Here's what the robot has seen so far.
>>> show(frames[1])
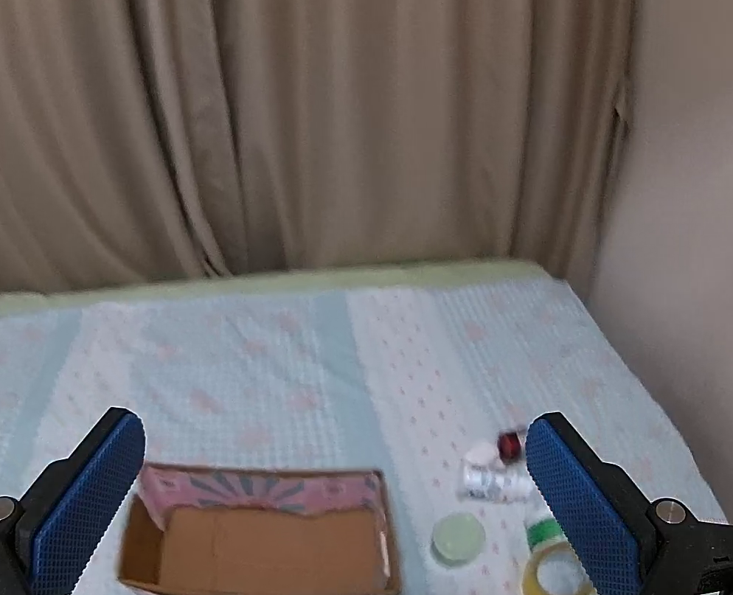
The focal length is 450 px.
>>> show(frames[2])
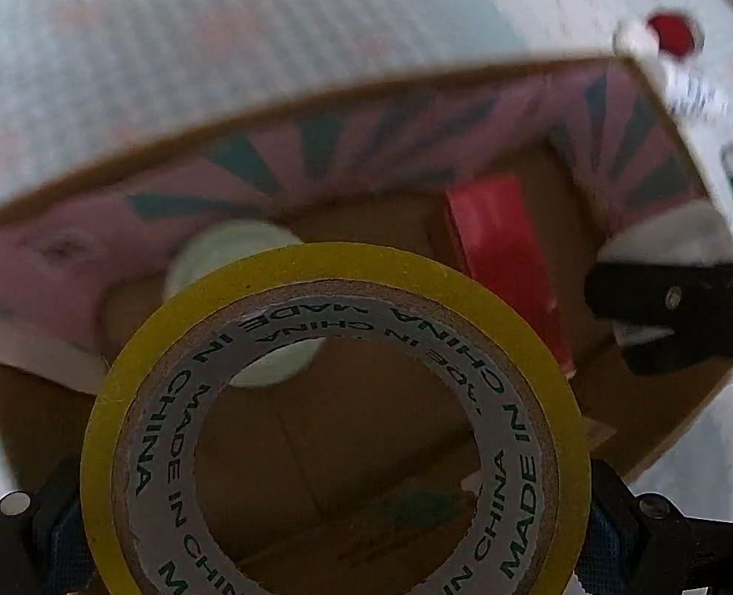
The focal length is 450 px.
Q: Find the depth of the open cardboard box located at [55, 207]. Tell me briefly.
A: Maybe 12.3 cm.
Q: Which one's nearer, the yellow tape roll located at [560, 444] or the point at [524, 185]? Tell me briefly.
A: The yellow tape roll located at [560, 444] is closer to the camera.
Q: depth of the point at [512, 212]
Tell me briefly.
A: Somewhere near 21.2 cm.
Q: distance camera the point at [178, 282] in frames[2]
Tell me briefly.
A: Its depth is about 17.3 cm.
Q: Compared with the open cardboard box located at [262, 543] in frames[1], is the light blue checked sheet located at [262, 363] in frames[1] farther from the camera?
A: yes
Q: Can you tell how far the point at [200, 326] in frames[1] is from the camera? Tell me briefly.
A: Estimated at 84.8 cm.
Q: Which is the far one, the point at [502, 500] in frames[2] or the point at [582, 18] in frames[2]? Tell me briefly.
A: That's the point at [582, 18] in frames[2].
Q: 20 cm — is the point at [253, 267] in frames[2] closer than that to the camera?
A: yes
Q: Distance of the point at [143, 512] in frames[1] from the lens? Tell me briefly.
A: It's roughly 47.9 cm from the lens.
